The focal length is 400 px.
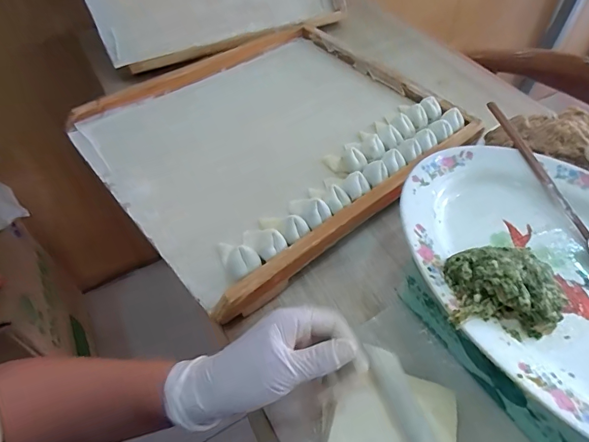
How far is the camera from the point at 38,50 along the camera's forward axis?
2.964 ft

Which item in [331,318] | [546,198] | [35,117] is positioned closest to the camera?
[331,318]

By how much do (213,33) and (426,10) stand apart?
2.341 feet

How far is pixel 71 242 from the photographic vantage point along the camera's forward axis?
3.740 feet

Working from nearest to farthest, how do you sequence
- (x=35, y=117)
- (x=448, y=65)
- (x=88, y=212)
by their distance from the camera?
(x=448, y=65) < (x=35, y=117) < (x=88, y=212)

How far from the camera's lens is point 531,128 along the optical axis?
19.71 inches

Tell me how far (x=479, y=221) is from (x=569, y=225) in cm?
8.6

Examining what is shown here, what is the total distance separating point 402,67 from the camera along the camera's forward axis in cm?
74.6

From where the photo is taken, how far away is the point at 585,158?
0.440 meters

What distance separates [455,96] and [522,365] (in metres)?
0.568

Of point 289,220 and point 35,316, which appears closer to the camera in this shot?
point 289,220

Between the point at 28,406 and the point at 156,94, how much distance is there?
0.469m

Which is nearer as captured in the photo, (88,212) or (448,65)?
(448,65)

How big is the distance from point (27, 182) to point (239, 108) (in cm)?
68.8

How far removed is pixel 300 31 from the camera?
75.7cm

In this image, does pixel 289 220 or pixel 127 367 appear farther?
pixel 289 220

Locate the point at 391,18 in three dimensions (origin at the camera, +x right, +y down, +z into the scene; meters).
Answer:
(0.187, -0.389, 0.759)

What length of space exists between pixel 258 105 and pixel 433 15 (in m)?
0.860

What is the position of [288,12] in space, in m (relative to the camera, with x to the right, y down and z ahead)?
(-0.011, -0.423, 0.821)

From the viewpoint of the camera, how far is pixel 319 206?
45.0 cm

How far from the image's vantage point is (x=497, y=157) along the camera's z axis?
0.419m

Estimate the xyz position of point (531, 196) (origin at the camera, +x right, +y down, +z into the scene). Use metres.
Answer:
(0.243, -0.025, 0.394)

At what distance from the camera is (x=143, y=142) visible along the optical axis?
625mm
